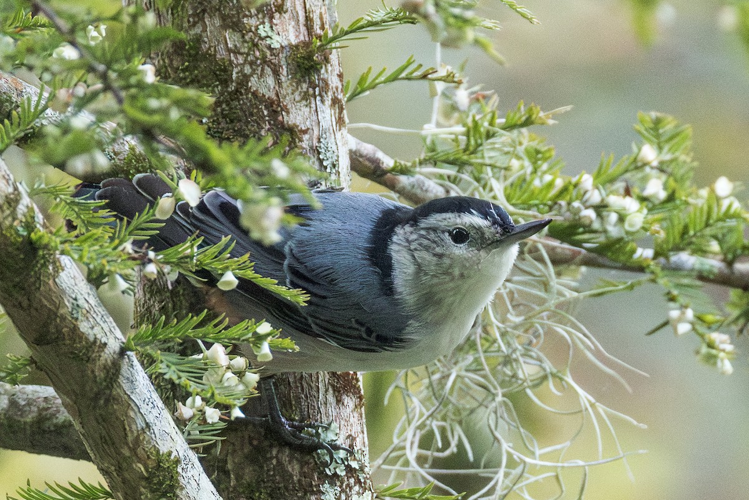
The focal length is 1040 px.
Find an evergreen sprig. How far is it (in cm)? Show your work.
Location: (222, 263)
Endpoints: (160, 251), (308, 295)
Apparent size = sqrt((308 - 160)^2 + (295 - 251)^2) = 154 px
Real size: about 3.4 cm
Distance from the camera = focal length * real size / apparent size = 1040 * 3.4 / 154 = 23.0 cm
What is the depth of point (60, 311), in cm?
22.3
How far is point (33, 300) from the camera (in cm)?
22.0
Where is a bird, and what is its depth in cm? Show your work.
Location: (349, 271)
Endpoints: (80, 192), (495, 289)
Apparent size = sqrt((495 - 80)^2 + (289 - 192)^2) = 426 px
Real size: about 12.9 cm
Distance from the camera = focal length * real size / apparent size = 1040 * 12.9 / 426 = 31.5 cm
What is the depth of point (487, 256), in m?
0.310
